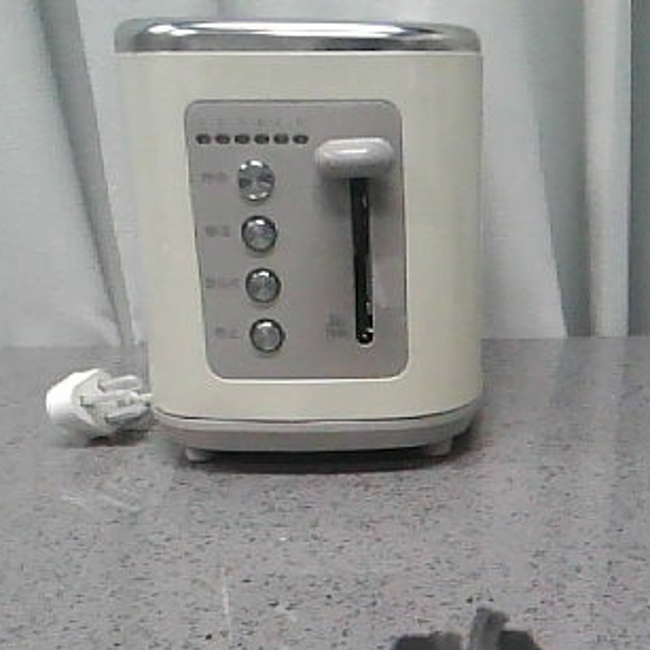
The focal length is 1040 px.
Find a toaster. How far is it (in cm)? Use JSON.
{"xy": [305, 149], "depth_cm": 40.1}
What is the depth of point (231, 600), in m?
0.347
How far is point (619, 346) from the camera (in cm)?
66.8
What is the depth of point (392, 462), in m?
0.468
